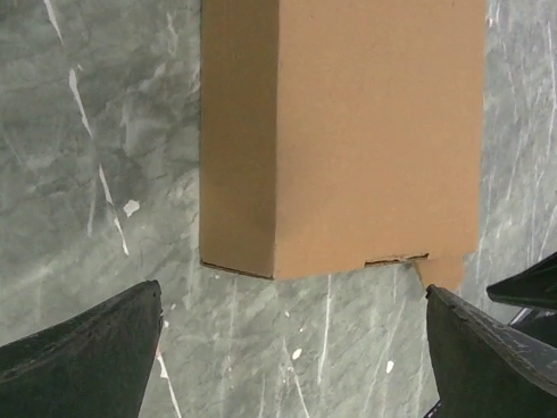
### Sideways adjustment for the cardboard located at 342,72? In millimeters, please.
Right: 19 mm

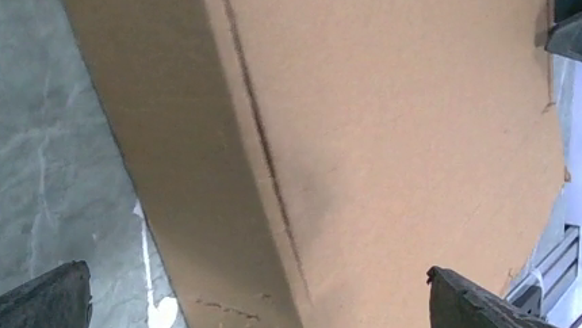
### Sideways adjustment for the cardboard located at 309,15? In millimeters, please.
Right: 13 mm

